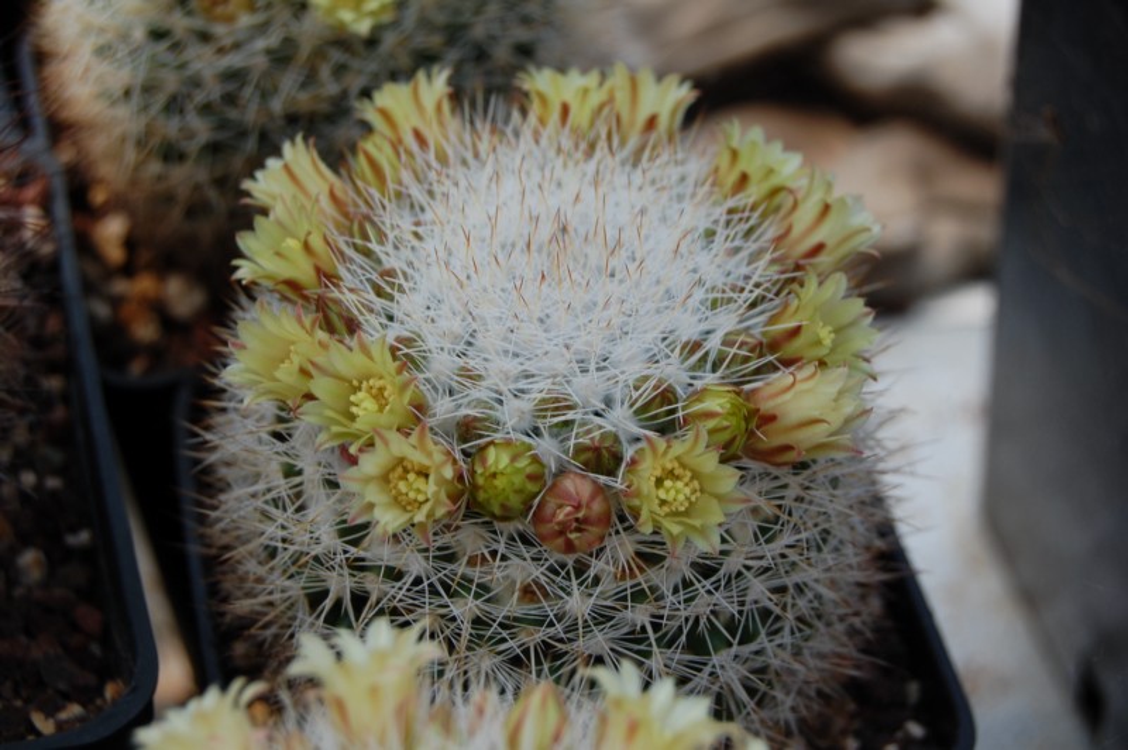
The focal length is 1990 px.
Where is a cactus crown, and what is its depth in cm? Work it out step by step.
Pixel: (557, 394)
Opposite edges: (236, 275), (879, 518)
Size in pixels = √((879 - 236)² + (518 - 275)²) = 687 px
Physical size ≈ 8.8 cm
Distance = focal length · physical size / size in pixels = 1990 · 8.8 / 687 = 25.5 cm
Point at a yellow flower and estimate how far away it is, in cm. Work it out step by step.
Pixel: (681, 489)
Opposite edges: (643, 446), (719, 543)
Size in pixels = √((719 - 643)² + (543 - 446)²) = 123 px
Physical size ≈ 1.5 cm
Distance = focal length · physical size / size in pixels = 1990 · 1.5 / 123 = 24.3 cm
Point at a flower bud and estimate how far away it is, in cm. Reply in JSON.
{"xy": [573, 515], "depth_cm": 23.6}
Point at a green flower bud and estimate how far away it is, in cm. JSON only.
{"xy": [505, 478], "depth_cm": 23.8}
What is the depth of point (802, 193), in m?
0.275
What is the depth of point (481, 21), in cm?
32.6
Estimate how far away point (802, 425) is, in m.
0.244
